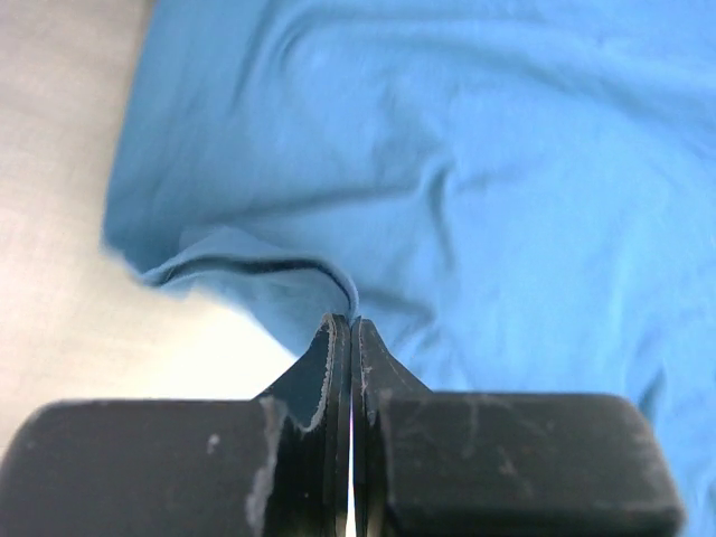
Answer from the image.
Prompt: Say whether the spot at pixel (57, 24) is located less than 27 cm from the camera that shot this. Return a boolean.
Response: true

Prompt: Between the spot at pixel (304, 236) and the spot at pixel (605, 199), which is nearer the lens?
Response: the spot at pixel (304, 236)

Prompt: Compute the depth of the spot at pixel (533, 378) in camera coordinates. In centimeters, please.
Response: ~31.4 cm

Prompt: How far does the spot at pixel (591, 336) lie from the point of view of this shot (centimeters)?
Response: ~32.6 cm

Prompt: Compute the depth of the spot at pixel (650, 165) in camera coordinates. In centimeters, please.
Response: ~31.1 cm

Prompt: How far is the spot at pixel (687, 176) from where the picture was taken (centimeters)?
Response: ~32.4 cm

